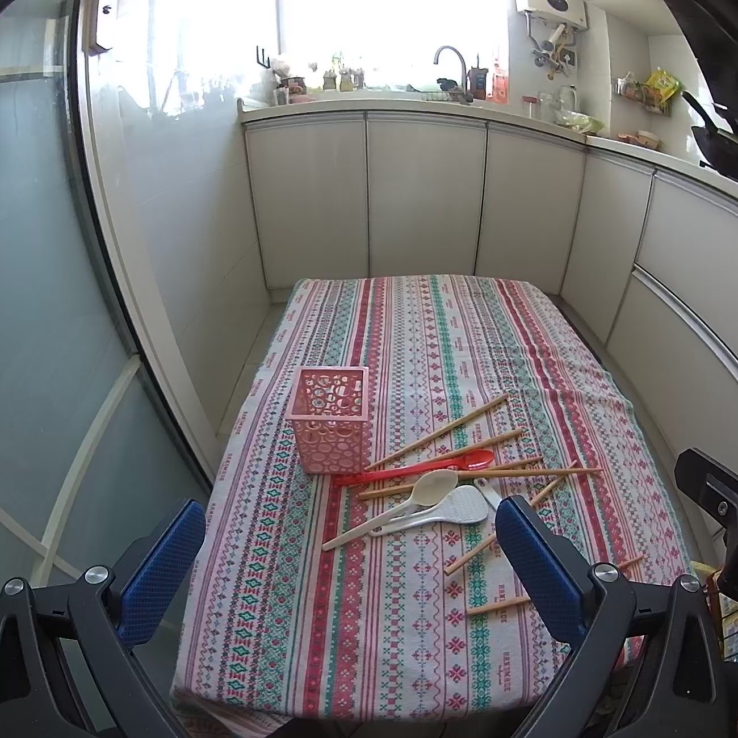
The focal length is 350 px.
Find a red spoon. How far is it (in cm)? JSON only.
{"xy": [477, 460], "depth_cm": 39.8}
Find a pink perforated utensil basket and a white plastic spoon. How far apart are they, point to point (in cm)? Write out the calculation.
Pink perforated utensil basket: at (328, 419), depth ~ 32.2 cm
White plastic spoon: at (464, 506), depth ~ 35.3 cm
Gap in the image plane ~ 17.3 cm
Depth gap = 35.3 - 32.2 = 3.1 cm
Straight-line distance = sqrt(gap in the image plane**2 + depth gap**2) = sqrt(17.3**2 + 3.1**2) = 17.6 cm
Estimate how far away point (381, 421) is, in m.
0.455
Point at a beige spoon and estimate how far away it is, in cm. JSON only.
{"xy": [433, 485], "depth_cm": 37.0}
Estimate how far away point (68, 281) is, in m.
0.243
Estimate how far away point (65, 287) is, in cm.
23.9
